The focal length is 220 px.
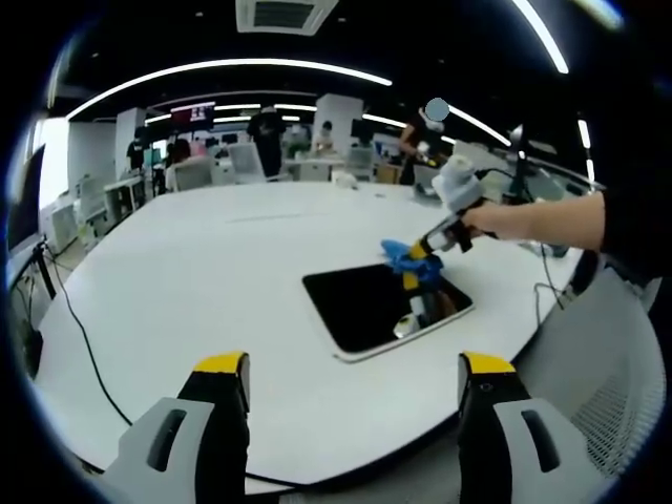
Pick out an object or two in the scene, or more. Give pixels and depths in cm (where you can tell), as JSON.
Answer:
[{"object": "white table", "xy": [200, 273], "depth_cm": 29.9}, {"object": "mirror", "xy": [370, 303]}]

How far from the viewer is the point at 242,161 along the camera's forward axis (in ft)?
5.47

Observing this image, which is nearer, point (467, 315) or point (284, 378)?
point (284, 378)

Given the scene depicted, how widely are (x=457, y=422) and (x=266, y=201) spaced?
780 mm

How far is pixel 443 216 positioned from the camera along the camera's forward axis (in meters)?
0.78

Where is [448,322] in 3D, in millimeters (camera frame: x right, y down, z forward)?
(131, 88, 262)

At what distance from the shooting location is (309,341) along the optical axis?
21.9 cm

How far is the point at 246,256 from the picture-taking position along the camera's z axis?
366mm

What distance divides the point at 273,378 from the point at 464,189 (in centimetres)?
32.5

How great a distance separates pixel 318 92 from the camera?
4322mm

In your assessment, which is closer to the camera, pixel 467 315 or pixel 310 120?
pixel 467 315

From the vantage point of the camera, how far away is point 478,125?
4.08m

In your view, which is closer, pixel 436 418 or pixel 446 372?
pixel 436 418

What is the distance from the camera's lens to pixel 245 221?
532mm

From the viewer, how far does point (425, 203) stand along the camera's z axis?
3.189 feet

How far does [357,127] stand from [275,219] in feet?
12.53

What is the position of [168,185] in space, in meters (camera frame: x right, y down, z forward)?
(-1.590, -0.624, 1.415)

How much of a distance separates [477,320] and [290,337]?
24.6 cm
